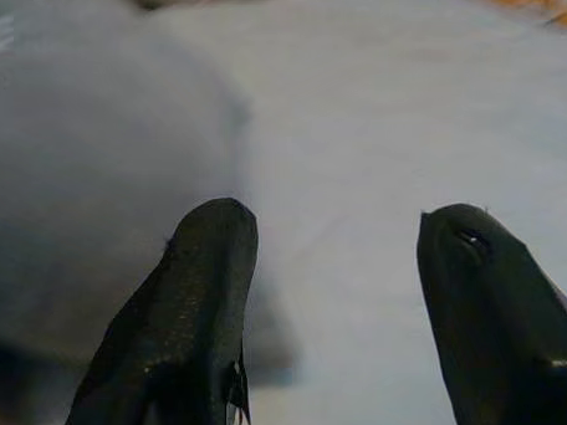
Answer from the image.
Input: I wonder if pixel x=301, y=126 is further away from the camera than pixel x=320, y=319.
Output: Yes.
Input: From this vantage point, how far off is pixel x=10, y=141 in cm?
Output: 26.2
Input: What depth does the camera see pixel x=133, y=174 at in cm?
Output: 28.9
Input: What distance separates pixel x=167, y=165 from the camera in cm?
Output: 31.5
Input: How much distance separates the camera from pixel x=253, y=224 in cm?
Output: 10.2
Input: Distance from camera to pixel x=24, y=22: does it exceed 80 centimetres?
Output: No.
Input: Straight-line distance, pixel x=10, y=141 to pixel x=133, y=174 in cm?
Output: 6.4
